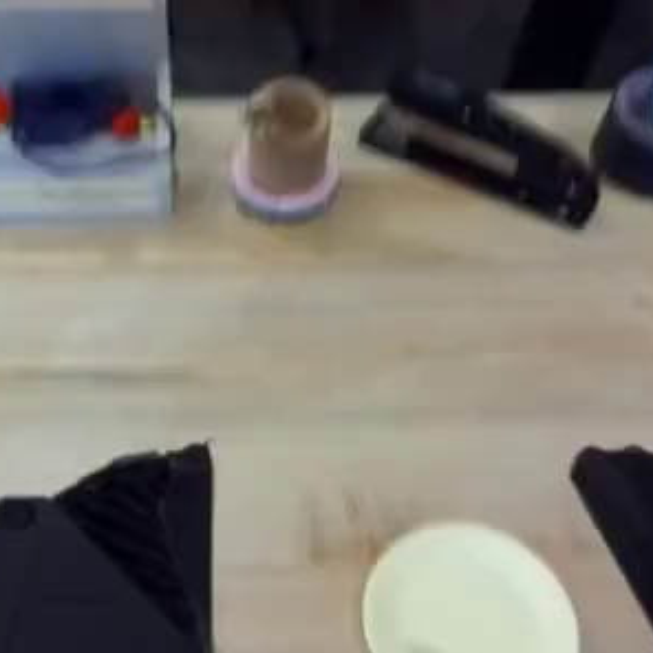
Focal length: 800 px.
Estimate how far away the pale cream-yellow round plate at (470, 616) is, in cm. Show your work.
True span ≈ 11.3 cm
Edge pixels: (362, 605), (570, 605)
Span in the image = 570 − 362 = 208 px
Depth = focal length × true span ÷ span in the image = 800 × 11.3 ÷ 208 = 43.5 cm
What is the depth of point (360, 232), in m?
0.591
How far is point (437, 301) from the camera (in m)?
0.557
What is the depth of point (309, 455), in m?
0.497
